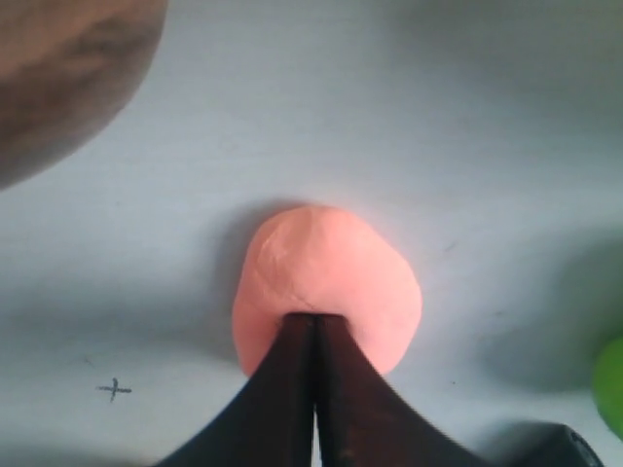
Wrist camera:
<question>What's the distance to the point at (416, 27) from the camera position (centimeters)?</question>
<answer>10.8</answer>
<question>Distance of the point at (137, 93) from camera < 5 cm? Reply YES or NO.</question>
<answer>NO.</answer>
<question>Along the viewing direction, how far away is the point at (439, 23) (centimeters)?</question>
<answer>10.7</answer>
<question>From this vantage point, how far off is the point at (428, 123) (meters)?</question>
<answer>0.115</answer>
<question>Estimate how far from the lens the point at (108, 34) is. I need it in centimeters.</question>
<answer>6.5</answer>
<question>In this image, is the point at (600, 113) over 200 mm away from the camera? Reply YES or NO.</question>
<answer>NO.</answer>
